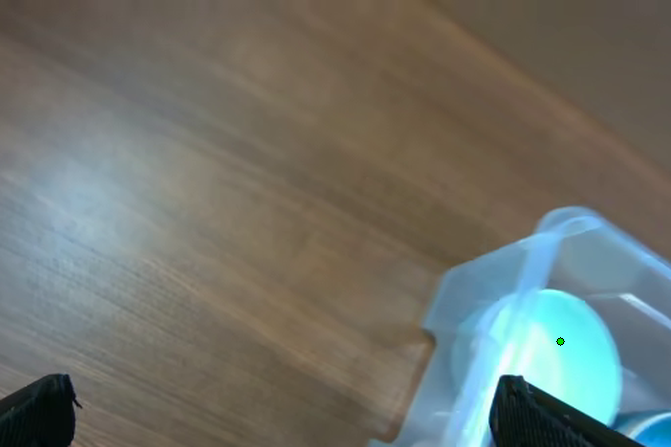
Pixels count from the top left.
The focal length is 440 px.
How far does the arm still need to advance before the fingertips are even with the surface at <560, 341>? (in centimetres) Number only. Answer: 22.0
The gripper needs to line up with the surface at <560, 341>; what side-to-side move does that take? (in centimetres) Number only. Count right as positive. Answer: 23.1
